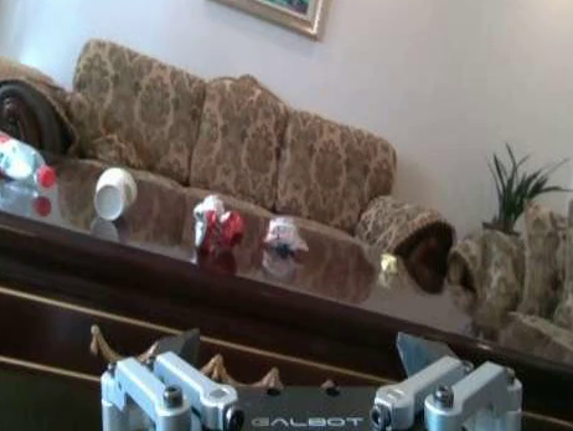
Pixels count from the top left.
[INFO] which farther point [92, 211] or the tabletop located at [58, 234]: Point [92, 211]
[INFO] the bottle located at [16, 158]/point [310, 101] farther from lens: Point [310, 101]
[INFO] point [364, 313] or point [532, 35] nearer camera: Point [364, 313]
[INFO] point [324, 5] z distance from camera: 293 cm
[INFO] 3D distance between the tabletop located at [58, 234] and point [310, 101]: 247 cm
